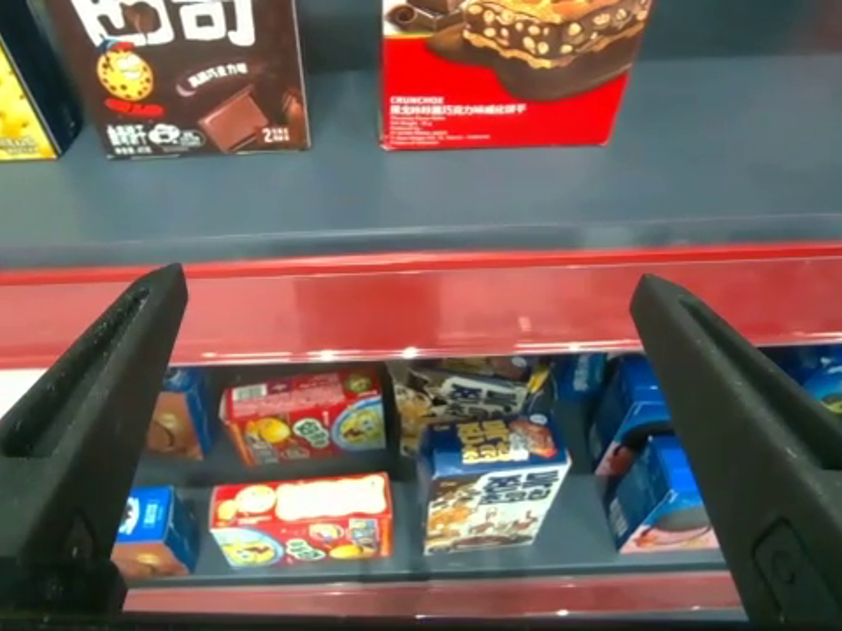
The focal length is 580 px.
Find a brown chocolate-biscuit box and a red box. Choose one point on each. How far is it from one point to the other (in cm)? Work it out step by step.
Brown chocolate-biscuit box: at (185, 63), depth: about 23.0 cm
Red box: at (506, 69), depth: about 22.7 cm
Difference in the image plane: about 12.8 cm
Depth difference = 23.0 - 22.7 = 0.3 cm
Distance = sqrt(difference in the image plane^2 + depth difference^2) = sqrt(12.8^2 + 0.3^2) = 12.8 cm
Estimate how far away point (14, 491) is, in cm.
7.2
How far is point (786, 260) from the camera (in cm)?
21.6
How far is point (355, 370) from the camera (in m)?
0.570
